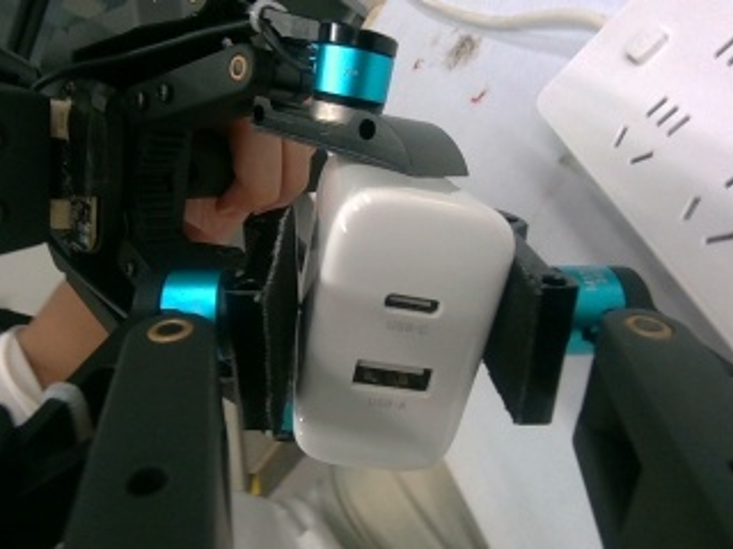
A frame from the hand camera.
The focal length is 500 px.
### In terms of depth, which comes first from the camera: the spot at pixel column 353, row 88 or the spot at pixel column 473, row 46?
spot at pixel column 353, row 88

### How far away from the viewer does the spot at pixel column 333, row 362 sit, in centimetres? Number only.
8.7

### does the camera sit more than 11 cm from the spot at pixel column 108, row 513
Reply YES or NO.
NO

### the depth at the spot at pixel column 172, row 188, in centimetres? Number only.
15.1

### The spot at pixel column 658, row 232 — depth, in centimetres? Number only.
16.6

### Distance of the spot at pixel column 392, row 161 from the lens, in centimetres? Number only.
9.1

